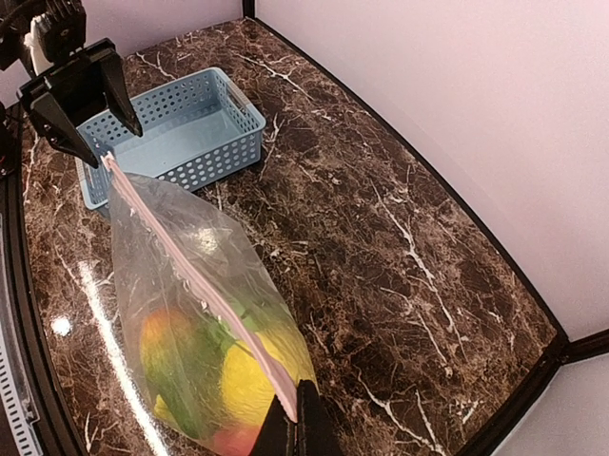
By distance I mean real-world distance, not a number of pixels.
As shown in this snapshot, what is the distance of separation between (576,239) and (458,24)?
37.4cm

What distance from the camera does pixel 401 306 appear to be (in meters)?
0.435

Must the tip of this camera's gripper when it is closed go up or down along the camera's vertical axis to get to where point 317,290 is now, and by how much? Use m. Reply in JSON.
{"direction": "down", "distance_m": 0.033}

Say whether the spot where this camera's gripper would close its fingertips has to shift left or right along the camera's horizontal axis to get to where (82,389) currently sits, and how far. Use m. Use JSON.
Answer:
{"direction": "left", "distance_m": 0.293}

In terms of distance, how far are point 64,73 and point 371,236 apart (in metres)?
0.445

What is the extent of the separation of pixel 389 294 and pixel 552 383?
0.365 m

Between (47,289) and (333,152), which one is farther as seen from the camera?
(333,152)

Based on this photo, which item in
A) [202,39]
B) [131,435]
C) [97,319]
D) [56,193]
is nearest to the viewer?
[131,435]

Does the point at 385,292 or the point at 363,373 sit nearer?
the point at 363,373

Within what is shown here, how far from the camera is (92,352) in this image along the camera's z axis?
372 mm

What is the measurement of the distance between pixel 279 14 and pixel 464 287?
0.799 m

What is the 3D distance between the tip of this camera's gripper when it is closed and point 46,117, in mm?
269

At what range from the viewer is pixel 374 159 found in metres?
0.564

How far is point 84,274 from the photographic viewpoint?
0.426m

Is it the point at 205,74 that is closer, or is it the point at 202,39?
the point at 205,74

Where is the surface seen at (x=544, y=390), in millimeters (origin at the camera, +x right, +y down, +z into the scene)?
(428, 279, 397)

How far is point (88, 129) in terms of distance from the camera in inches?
19.14

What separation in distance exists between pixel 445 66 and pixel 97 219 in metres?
0.628

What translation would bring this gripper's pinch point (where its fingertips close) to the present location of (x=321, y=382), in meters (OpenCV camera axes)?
(0.032, 0.143, 0.287)

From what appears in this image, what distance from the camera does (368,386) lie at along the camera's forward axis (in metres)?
0.380

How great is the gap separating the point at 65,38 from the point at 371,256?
0.452 m

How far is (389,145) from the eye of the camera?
0.584 metres

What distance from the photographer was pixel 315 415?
0.236 feet

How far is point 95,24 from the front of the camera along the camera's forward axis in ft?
2.028

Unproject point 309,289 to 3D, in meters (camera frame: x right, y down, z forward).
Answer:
(0.019, 0.083, 0.442)

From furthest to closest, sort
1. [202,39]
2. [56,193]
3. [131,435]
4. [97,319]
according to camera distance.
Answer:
[202,39] > [56,193] > [97,319] > [131,435]

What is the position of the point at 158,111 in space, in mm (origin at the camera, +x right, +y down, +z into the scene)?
(-258, -220, 549)
